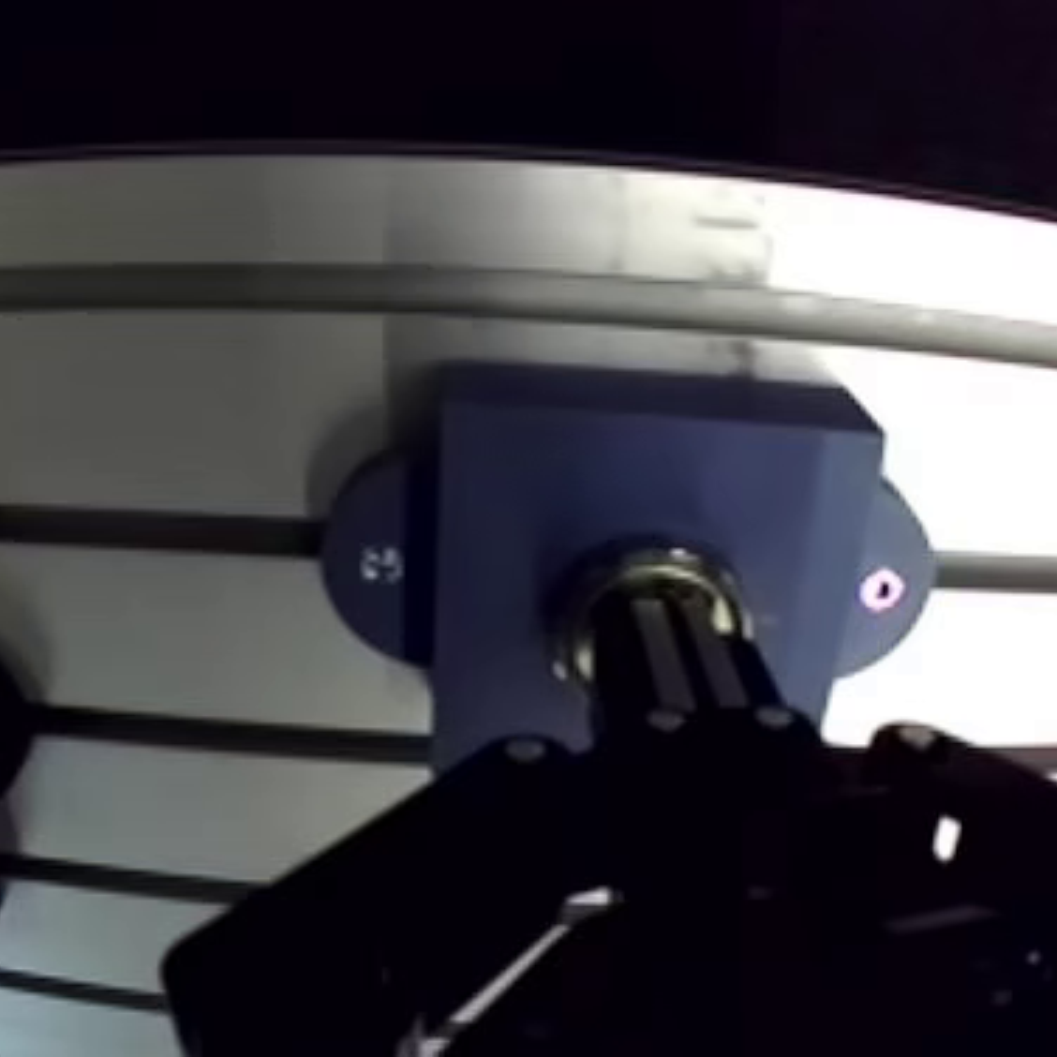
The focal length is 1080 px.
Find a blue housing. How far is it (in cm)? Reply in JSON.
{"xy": [501, 479], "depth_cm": 17.5}
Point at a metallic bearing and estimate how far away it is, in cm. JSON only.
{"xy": [650, 569], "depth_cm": 17.7}
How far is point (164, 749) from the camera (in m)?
0.235
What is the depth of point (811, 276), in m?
0.183
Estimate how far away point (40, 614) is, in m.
0.220
